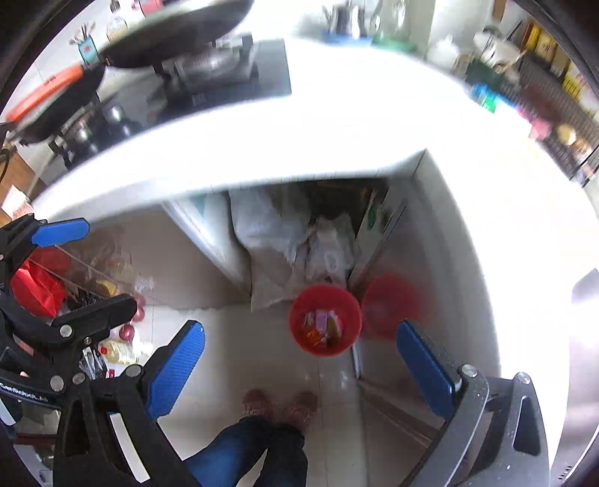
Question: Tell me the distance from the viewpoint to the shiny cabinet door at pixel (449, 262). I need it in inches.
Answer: approx. 7.2 inches

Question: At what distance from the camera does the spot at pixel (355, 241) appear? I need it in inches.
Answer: approx. 24.8 inches

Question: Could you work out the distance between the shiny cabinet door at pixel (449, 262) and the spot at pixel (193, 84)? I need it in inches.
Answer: approx. 16.9 inches

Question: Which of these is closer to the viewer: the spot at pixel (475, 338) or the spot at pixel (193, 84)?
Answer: the spot at pixel (475, 338)

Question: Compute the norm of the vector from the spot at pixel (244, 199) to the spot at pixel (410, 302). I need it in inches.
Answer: approx. 16.1 inches

